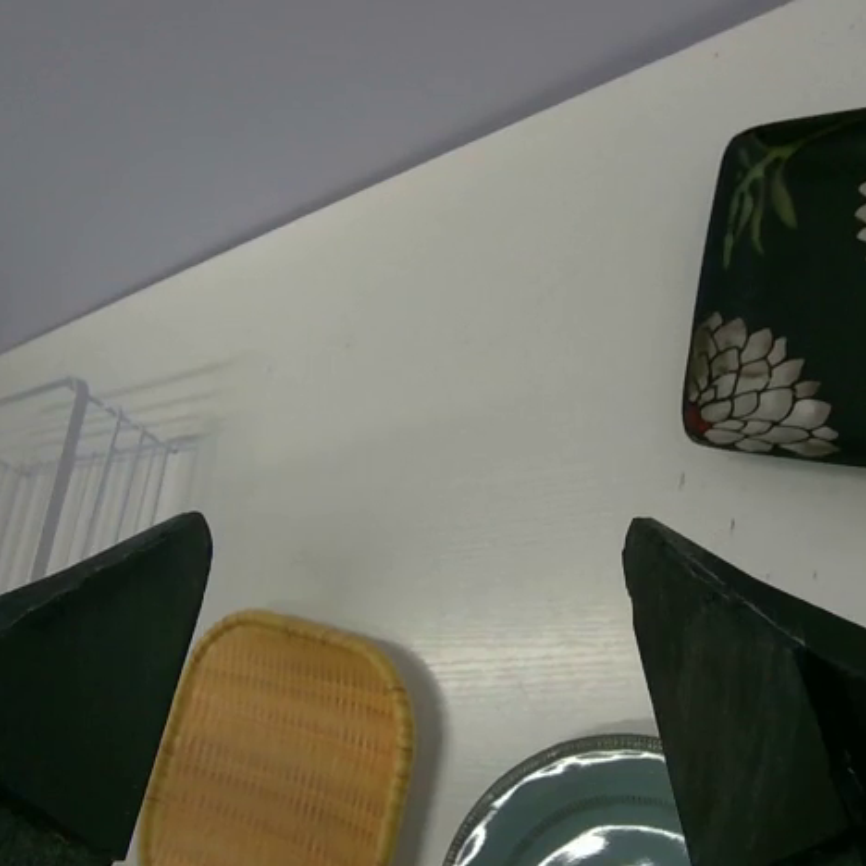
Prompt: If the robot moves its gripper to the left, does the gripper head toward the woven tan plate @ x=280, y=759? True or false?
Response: True.

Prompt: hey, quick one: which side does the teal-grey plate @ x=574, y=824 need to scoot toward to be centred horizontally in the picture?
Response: Left.

